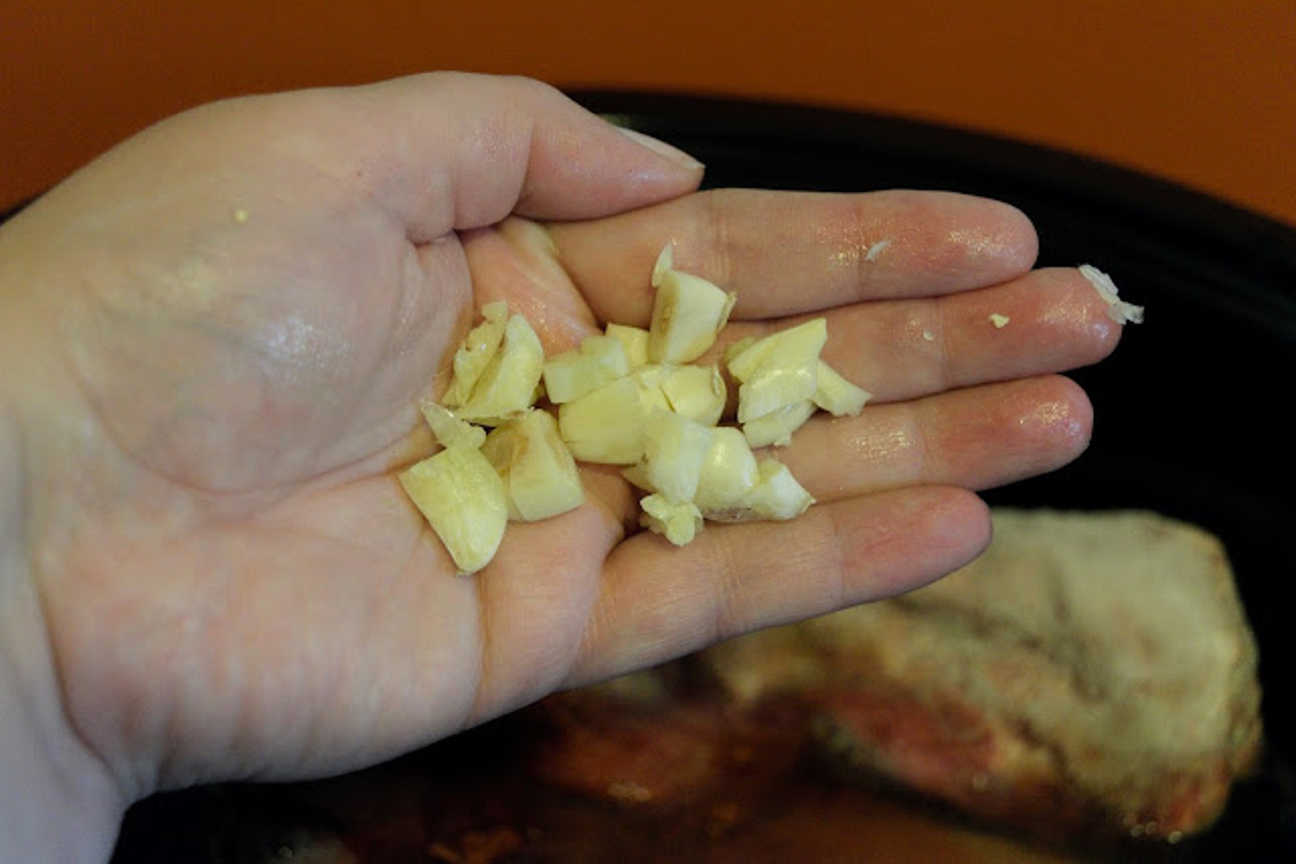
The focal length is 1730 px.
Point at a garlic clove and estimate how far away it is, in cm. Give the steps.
Position in the image: (460, 502)
Edges: (436, 454), (489, 561)
Apparent span = sqrt((489 - 436)^2 + (561 - 454)^2) = 119 px
Physical span ≈ 1.9 cm
Distance = focal length * physical span / apparent span = 1730 * 1.9 / 119 = 27.6 cm
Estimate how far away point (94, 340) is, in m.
0.243
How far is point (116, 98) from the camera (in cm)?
36.2
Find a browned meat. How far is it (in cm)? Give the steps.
Position in the image: (1037, 678)
Edges: (721, 678), (1256, 678)
Apparent span = 1256 - 721 = 535 px
Physical span ≈ 9.9 cm
Distance = focal length * physical span / apparent span = 1730 * 9.9 / 535 = 32.0 cm
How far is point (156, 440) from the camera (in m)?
0.246
